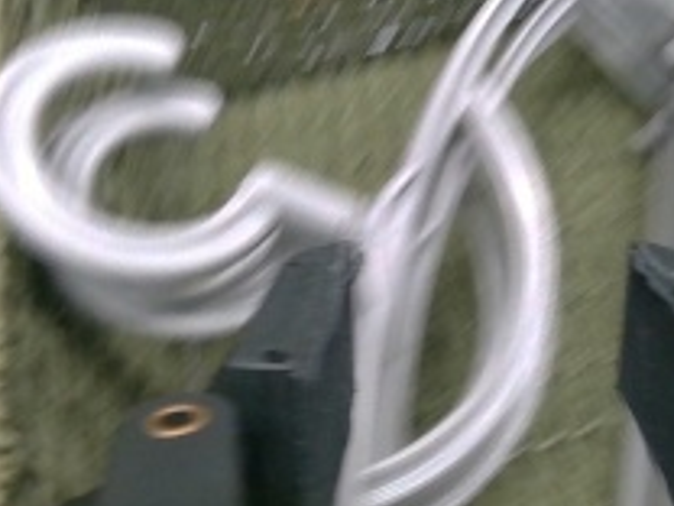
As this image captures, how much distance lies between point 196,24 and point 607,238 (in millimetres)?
179

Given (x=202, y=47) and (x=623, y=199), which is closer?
(x=623, y=199)

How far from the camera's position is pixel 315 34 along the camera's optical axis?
0.301 metres

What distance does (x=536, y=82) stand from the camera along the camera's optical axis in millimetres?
296

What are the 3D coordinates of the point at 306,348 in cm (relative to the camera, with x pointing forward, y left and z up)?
(7.8, 0.3, -1.0)

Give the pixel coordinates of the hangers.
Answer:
[494,274]

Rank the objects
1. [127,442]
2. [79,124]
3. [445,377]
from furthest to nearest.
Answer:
1. [445,377]
2. [79,124]
3. [127,442]

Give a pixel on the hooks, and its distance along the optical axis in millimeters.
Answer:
[34,189], 150 millimeters

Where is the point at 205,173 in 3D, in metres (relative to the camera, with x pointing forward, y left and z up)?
(0.293, 0.052, 0.032)

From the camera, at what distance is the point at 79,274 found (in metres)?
0.158

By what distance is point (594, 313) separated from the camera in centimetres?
23.9

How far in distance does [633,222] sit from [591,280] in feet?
0.102

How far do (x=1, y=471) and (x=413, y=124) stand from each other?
8.33 inches

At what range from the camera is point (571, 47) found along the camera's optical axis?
303 millimetres

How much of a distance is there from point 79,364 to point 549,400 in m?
0.143

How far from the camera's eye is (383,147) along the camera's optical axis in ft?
0.947

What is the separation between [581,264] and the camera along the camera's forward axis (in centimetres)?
24.9

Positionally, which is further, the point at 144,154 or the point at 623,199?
the point at 144,154

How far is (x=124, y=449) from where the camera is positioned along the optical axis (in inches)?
2.67
